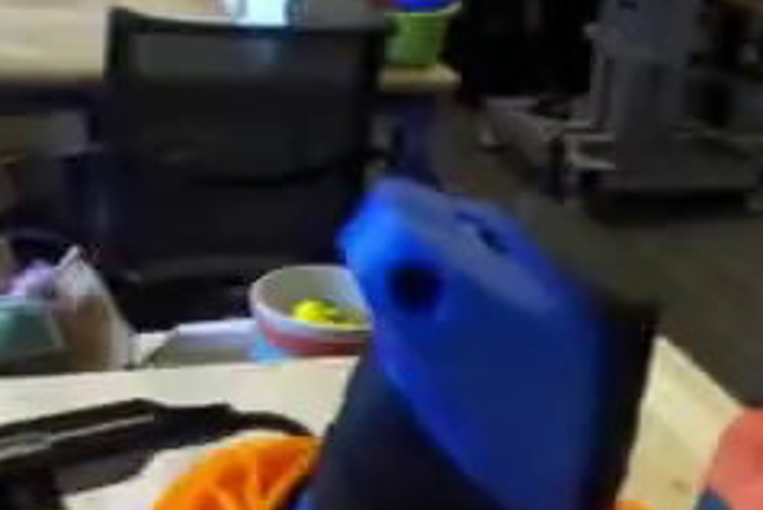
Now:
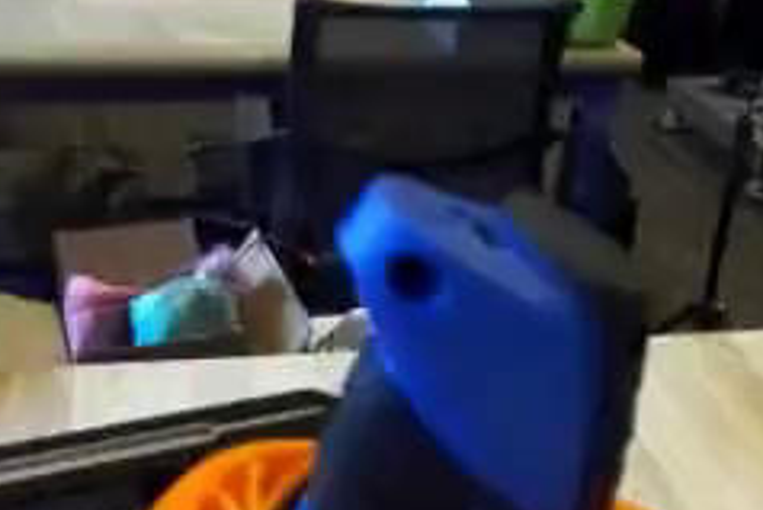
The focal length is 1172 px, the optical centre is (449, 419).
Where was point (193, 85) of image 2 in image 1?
[4, 98]
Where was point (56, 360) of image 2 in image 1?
out of view
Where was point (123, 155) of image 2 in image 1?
out of view
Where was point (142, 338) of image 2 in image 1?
out of view
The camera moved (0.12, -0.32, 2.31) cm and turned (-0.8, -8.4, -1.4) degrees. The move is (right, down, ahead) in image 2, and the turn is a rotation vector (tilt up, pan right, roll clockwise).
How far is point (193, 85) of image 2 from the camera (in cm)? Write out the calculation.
Match in image 1: (4, 98)
Lens distortion: small
With the camera's turn undone = (4, 98) rotated by (0.8, 8.4, 1.4) degrees = (198, 86)
Disparity in x = 198 - 193 = 5 px, too small to triangulate
Depth ≈ 198.4 cm
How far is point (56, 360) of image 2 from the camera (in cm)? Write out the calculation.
Match in image 1: out of view, so can't triangulate
Depth ≈ 115.4 cm
